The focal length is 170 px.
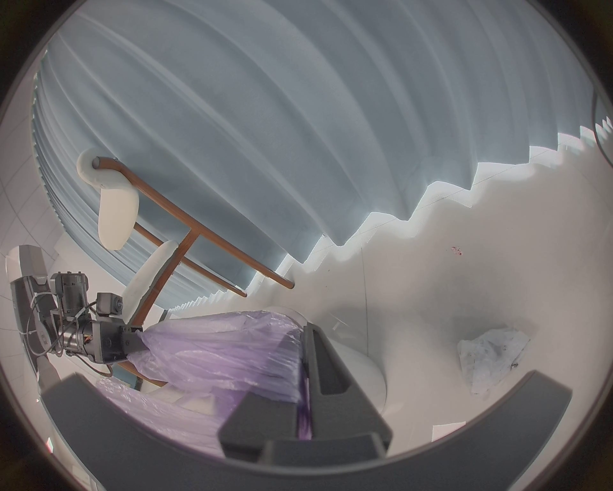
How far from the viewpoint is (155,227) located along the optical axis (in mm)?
550

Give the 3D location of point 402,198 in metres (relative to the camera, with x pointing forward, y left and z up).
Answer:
(0.367, -0.239, 0.118)

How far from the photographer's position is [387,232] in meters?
0.480

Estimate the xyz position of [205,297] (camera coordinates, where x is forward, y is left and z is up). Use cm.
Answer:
(125.5, 85.8, -44.0)

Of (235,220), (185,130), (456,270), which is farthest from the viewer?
(235,220)

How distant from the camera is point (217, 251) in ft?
2.343

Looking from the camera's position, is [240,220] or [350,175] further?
[240,220]

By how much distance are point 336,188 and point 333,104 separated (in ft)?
0.719

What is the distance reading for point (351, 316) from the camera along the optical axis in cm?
39.5

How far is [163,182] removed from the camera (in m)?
0.444

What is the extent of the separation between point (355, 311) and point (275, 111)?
51.6 centimetres

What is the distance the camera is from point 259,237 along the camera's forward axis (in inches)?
26.51

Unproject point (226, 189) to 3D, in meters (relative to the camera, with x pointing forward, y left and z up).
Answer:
(0.433, 0.224, 0.161)

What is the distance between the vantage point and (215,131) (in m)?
0.371

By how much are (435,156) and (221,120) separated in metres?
0.536

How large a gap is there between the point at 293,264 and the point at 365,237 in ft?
1.094

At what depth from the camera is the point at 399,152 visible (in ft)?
1.076

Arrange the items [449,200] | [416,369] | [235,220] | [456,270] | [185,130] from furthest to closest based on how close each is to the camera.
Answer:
[235,220] → [449,200] → [185,130] → [456,270] → [416,369]

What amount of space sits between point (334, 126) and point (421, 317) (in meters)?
0.448

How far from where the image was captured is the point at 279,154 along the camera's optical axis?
348mm

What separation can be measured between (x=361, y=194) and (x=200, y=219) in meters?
0.563

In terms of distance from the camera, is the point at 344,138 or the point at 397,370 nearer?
the point at 397,370

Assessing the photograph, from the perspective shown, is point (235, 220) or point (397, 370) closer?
point (397, 370)
